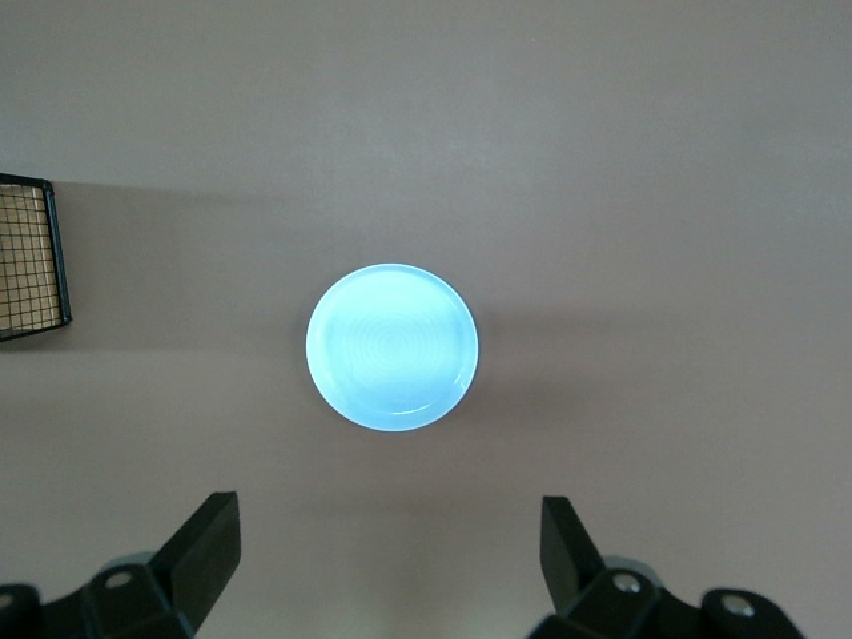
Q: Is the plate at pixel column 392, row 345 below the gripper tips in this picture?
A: No.
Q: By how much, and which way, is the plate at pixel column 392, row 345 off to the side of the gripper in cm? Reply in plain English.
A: Something like 2.6 cm to the left.
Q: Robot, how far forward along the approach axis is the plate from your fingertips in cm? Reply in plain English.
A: About 40.7 cm.
